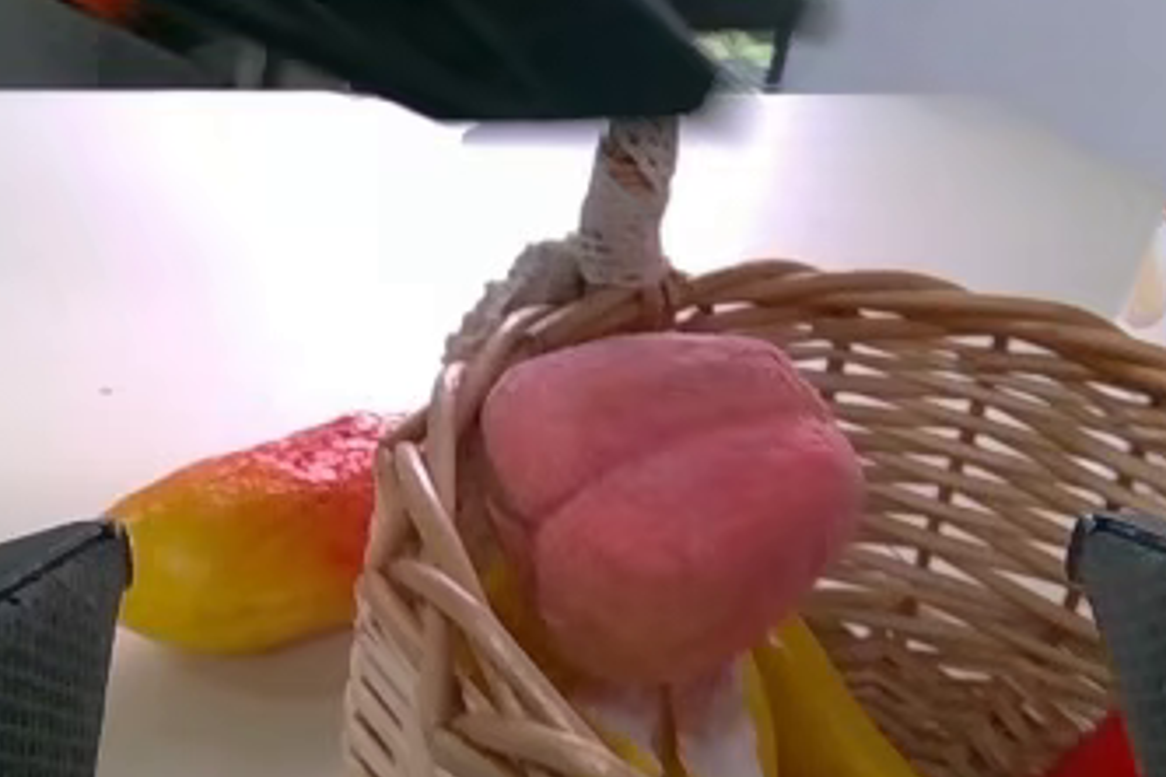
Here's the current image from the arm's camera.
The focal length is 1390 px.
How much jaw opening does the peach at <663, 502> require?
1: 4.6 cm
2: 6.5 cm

2

